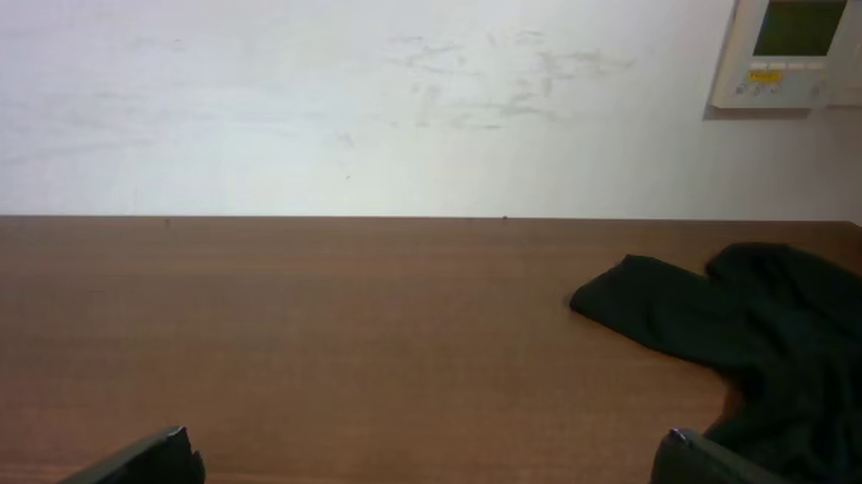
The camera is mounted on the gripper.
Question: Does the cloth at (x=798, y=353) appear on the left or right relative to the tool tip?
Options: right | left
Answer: right

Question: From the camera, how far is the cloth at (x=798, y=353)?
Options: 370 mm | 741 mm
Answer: 370 mm

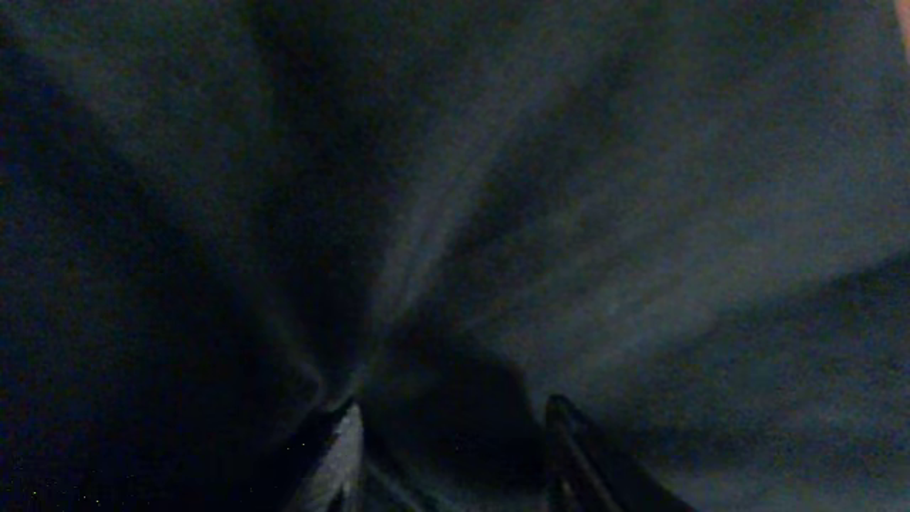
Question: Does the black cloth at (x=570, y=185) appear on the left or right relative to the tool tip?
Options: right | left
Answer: right

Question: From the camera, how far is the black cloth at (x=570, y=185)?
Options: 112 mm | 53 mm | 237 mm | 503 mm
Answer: 112 mm

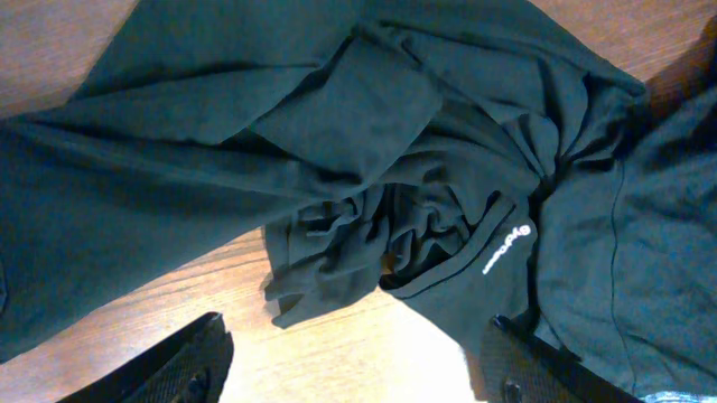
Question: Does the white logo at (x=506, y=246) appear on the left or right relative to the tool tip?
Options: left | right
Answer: right

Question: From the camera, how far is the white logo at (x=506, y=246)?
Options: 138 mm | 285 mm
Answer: 285 mm

